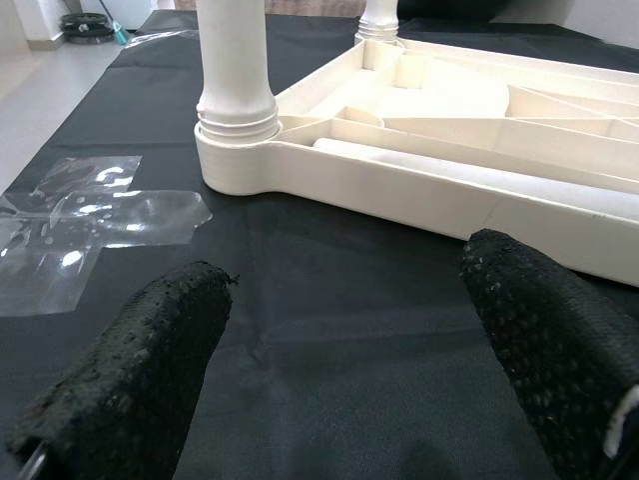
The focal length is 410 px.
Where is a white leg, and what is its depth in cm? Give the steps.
Location: (377, 22)
Endpoints: (359, 21), (397, 21)
Span in the image = 397 − 359 = 38 px
Physical span ≈ 4.5 cm
Depth = focal length × physical span ÷ span in the image = 410 × 4.5 ÷ 38 = 48.6 cm
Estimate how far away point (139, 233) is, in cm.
23.5
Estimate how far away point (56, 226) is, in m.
0.237
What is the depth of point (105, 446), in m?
0.056
